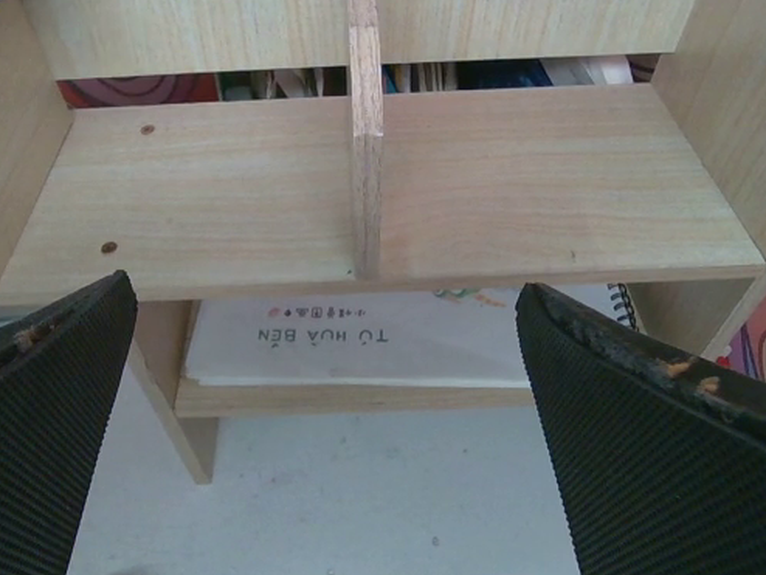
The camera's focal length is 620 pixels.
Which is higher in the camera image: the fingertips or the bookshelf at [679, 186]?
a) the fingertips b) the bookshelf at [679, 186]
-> b) the bookshelf at [679, 186]
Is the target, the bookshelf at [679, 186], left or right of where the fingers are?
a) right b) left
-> a) right
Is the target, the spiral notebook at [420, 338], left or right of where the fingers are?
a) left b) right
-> b) right
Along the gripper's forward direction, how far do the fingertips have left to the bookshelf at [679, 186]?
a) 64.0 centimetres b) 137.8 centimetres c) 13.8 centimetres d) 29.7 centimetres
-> c) 13.8 centimetres
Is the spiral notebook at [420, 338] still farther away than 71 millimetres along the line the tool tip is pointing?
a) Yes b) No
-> a) Yes
